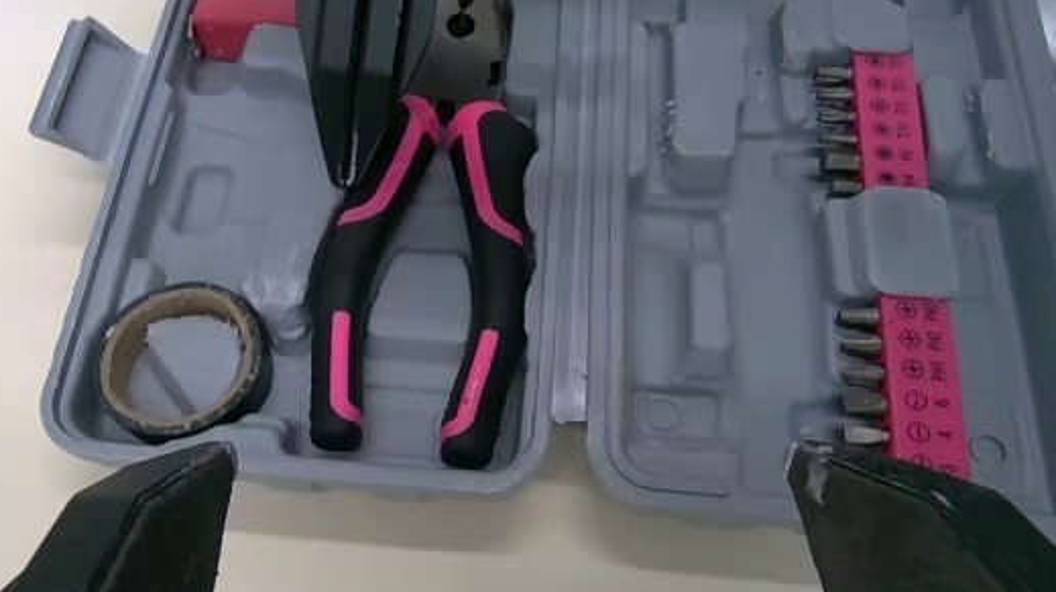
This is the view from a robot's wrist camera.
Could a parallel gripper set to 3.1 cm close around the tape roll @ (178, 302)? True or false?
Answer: False
